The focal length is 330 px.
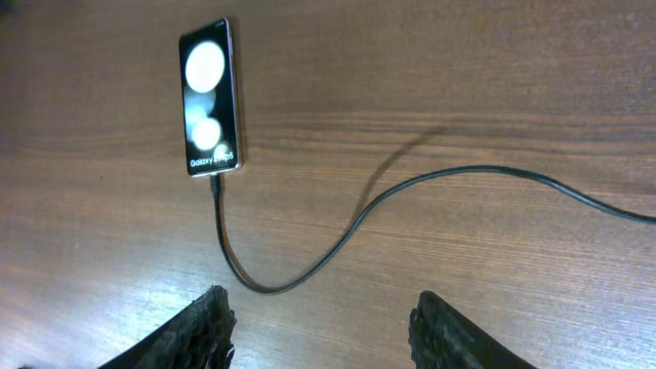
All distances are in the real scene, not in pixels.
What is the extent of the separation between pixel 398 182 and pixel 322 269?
10.5cm

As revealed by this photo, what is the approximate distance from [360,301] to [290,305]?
70 millimetres

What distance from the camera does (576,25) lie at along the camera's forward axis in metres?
0.24

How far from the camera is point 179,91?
1.281 feet

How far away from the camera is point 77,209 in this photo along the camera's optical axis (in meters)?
0.46

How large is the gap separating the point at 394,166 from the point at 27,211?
1.841ft

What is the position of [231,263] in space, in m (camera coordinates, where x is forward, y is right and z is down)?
(0.347, -0.098, 0.084)

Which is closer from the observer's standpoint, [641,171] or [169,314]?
[641,171]

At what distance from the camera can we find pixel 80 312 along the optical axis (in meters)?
0.44

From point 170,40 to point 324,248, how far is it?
0.31 metres

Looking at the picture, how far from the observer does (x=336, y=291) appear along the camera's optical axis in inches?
11.84

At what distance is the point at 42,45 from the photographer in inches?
20.13

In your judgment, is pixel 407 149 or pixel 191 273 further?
pixel 191 273

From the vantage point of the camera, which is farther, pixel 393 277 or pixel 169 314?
pixel 169 314

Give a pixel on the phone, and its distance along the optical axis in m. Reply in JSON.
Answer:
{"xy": [210, 97], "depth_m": 0.363}

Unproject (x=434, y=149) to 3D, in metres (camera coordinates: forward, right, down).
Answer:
(0.274, 0.090, -0.028)

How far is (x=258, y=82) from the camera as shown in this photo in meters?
0.35

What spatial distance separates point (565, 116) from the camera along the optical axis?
0.784 ft
